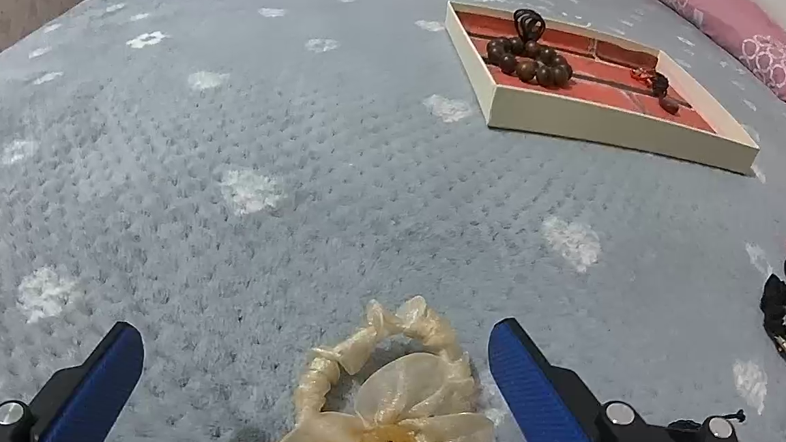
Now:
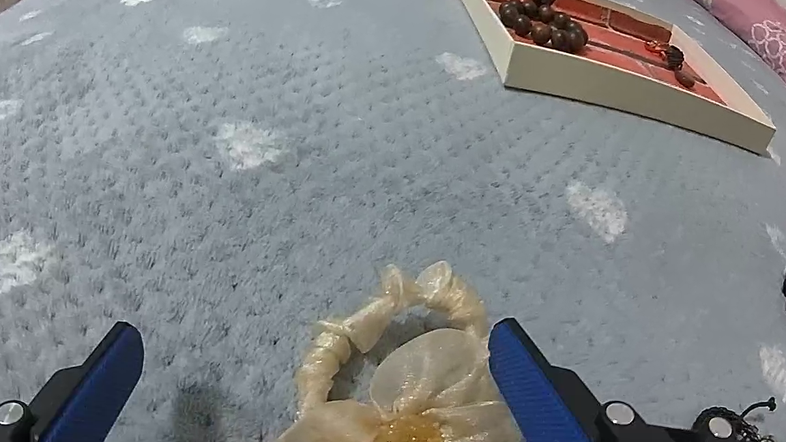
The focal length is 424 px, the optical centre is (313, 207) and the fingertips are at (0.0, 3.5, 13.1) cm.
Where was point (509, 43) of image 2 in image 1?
[491, 87]
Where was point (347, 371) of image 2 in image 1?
[337, 391]
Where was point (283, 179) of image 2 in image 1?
[282, 223]
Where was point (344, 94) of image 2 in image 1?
[338, 141]
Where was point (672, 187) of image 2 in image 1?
[648, 215]
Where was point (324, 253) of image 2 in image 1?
[318, 289]
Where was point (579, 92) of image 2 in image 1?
[560, 128]
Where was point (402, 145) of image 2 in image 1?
[390, 189]
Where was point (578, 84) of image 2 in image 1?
[559, 121]
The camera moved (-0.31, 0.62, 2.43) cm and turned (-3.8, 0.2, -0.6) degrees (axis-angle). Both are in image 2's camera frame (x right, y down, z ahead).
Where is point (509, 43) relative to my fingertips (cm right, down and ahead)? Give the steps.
Same point in image 1: (491, 87)
Lens distortion: too large to triangulate
Depth by eye: about 25.2 cm
Right of the camera: about 13.4 cm
Down from the camera: about -11.2 cm
Offset = (right, down, depth) - fingertips = (13.4, -11.2, 25.2) - (0.0, 3.5, 13.1) = (13.4, -14.7, 12.1) cm
Is that point where the fingertips would close? no
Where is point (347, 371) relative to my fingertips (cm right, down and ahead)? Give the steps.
Same point in image 1: (337, 391)
Lens distortion: small
Without the rotation = (337, 391) rotated by (3.8, -0.2, 0.6) degrees = (333, 359)
Shift in x = 333 - 347 = -14 px
Pixels from centre = 333 - 313 = 20 px
Depth = (focal length * move right - pixels from centre * move ahead) / shift = (424 * (-0.31) - 20 * 2.43) / (-14) = (-131.44 - 48.6) / (-14) = -180.04 / (-14) = 12.9 cm
Right of the camera: about 1.1 cm
Down from the camera: about 5.3 cm
Offset = (right, down, depth) - fingertips = (1.1, 5.3, 12.9) - (0.0, 3.5, 13.1) = (1.1, 1.8, -0.2) cm
Is that point where the fingertips would close? maybe
